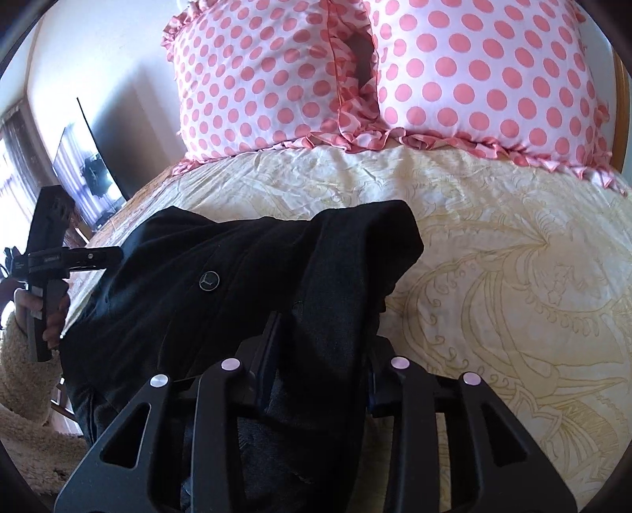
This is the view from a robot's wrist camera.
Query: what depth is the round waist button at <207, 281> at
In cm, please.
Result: ~13.6 cm
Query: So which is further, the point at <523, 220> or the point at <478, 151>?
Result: The point at <478, 151>
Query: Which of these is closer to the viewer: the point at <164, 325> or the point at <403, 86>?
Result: The point at <164, 325>
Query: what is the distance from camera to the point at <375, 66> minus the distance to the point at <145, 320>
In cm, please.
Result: ~16.5 cm
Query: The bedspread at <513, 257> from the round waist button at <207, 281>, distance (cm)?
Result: ~20.8 cm
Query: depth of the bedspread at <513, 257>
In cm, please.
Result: ~13.4 cm
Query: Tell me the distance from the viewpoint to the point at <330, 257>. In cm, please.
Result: ~12.4 cm
